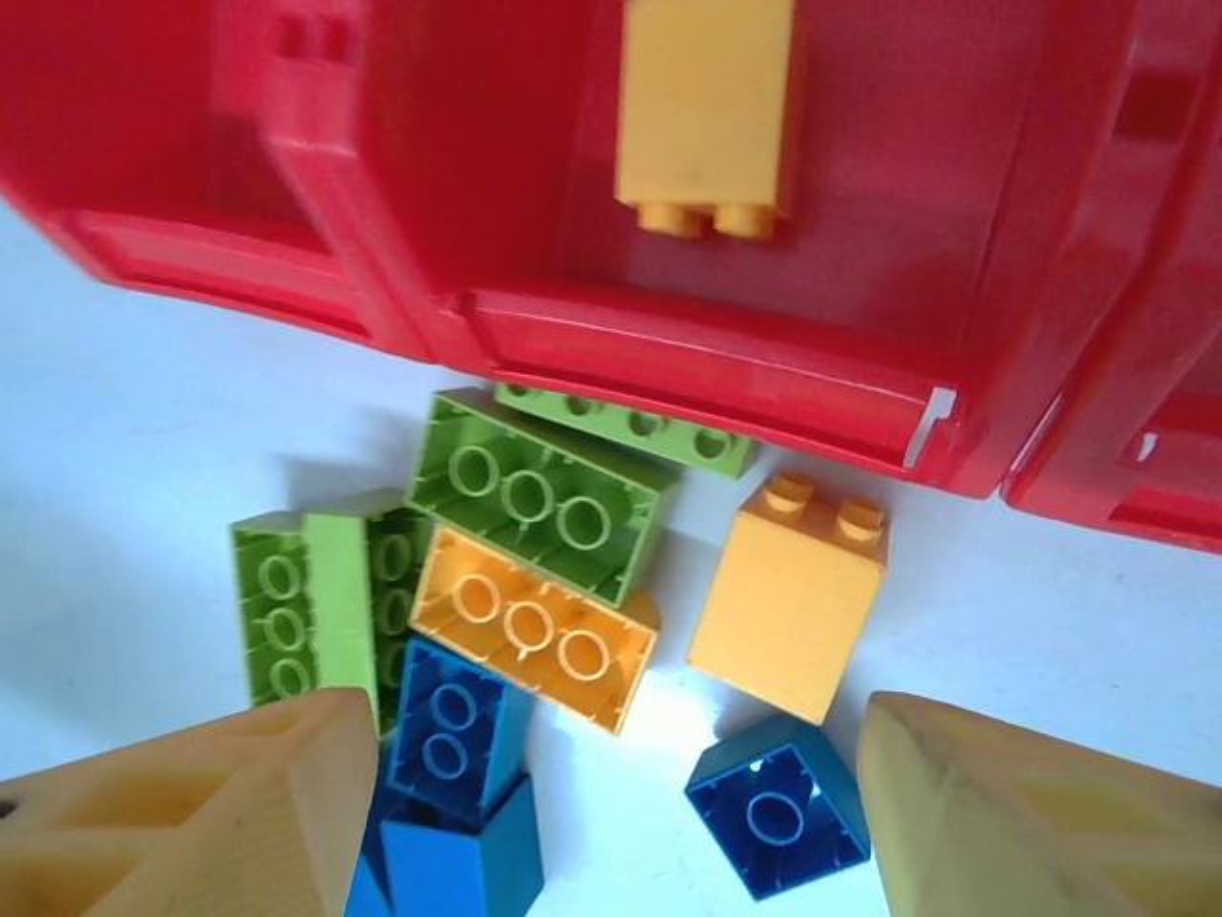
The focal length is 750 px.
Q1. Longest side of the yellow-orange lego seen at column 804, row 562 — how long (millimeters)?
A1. 45

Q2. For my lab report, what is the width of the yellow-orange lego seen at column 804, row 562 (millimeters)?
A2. 31

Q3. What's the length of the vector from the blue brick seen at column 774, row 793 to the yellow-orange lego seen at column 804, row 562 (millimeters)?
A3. 59

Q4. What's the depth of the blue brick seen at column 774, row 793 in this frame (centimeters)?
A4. 17.2

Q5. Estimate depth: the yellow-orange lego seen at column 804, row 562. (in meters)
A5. 0.153

